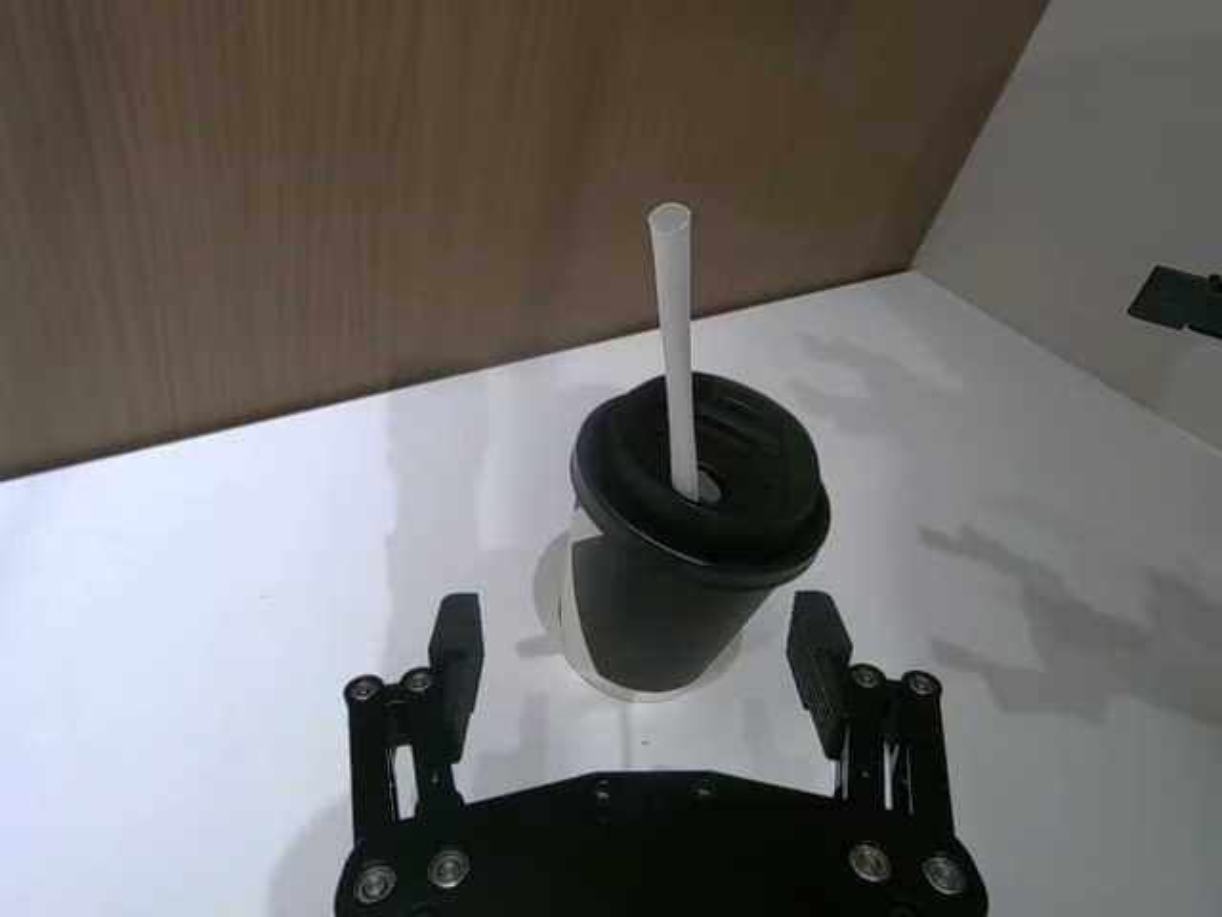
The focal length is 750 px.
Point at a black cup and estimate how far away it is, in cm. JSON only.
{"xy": [669, 574], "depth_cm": 22.9}
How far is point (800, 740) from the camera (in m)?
0.301
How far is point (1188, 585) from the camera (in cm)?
46.6
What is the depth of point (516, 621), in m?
0.308
